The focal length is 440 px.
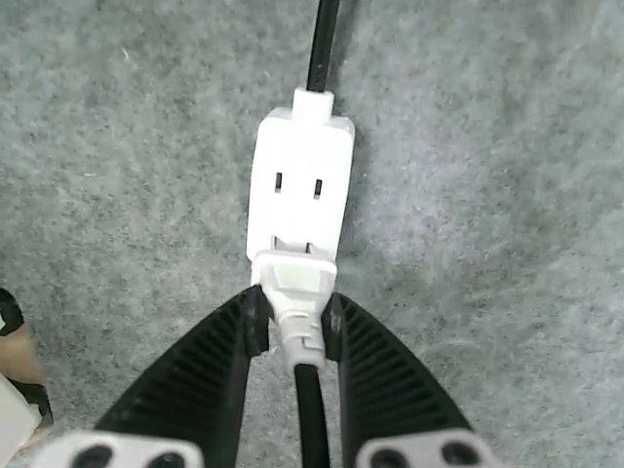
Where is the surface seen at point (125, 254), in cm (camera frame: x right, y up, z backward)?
(-7.3, -0.8, -16.4)

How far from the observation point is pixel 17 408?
166 millimetres

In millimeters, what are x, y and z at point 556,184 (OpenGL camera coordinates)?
(75, 16, -141)

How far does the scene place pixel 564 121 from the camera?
13.2cm

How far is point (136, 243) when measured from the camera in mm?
161

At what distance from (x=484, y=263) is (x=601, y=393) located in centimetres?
8.4

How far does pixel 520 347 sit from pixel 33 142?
7.50 inches

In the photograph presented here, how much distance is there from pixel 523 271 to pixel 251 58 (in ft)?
0.38

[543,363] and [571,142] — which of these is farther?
[543,363]

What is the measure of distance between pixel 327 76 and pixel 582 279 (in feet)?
0.37

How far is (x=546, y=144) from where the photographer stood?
13.5cm

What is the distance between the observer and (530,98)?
0.425 feet

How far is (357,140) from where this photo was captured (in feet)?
0.46

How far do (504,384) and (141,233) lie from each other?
156mm

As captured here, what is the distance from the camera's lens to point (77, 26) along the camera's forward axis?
129mm

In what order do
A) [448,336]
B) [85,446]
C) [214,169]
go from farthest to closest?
1. [448,336]
2. [214,169]
3. [85,446]

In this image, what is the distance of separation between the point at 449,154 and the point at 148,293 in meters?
0.12

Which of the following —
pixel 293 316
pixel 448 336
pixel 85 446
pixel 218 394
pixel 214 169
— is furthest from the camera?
pixel 448 336

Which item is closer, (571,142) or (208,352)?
(208,352)

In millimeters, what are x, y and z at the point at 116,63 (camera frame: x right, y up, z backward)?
(-62, 52, -134)

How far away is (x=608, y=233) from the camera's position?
5.81 inches

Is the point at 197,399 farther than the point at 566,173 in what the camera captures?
No

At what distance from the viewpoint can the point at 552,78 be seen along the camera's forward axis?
0.13m
